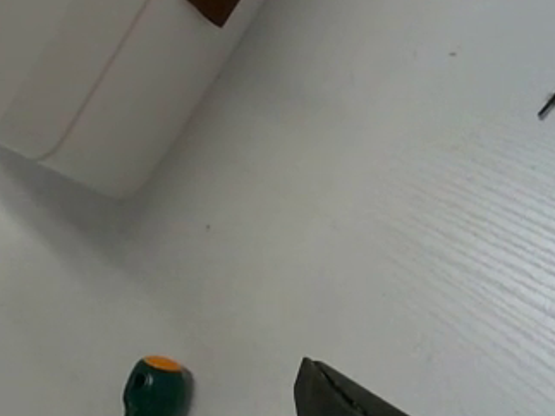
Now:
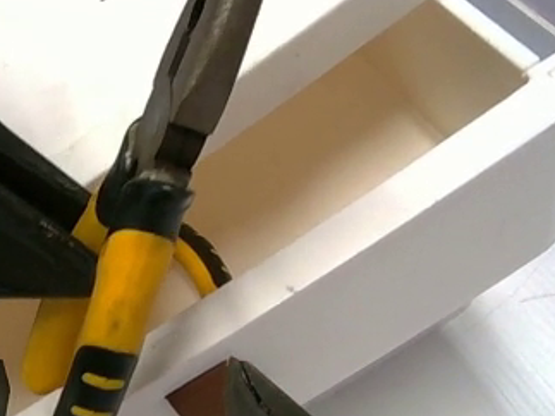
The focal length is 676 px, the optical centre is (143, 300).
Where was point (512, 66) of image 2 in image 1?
out of view
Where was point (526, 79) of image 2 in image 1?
out of view
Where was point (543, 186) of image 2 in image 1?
out of view
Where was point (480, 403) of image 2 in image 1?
out of view
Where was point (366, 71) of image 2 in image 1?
out of view
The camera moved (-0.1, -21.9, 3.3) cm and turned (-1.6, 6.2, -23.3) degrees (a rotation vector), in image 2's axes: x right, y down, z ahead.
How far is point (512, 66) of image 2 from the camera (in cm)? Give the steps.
Match in image 1: out of view, so can't triangulate
Estimated depth ≈ 17.4 cm
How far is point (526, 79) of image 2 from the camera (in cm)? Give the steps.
Match in image 1: out of view, so can't triangulate
Estimated depth ≈ 17.1 cm
